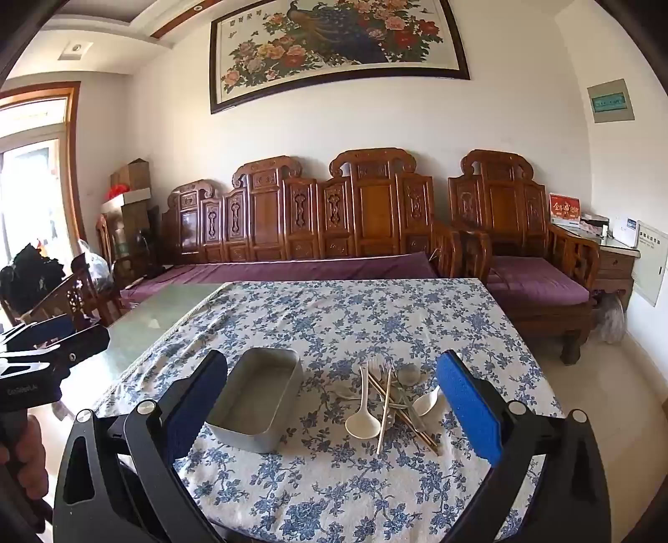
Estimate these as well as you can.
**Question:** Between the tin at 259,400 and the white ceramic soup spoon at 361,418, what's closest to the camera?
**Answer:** The white ceramic soup spoon, it seems.

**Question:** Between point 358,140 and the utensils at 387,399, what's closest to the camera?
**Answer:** The utensils at 387,399, it seems.

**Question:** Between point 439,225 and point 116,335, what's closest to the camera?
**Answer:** Point 116,335, it seems.

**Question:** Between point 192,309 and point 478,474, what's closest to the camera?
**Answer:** Point 478,474, it seems.

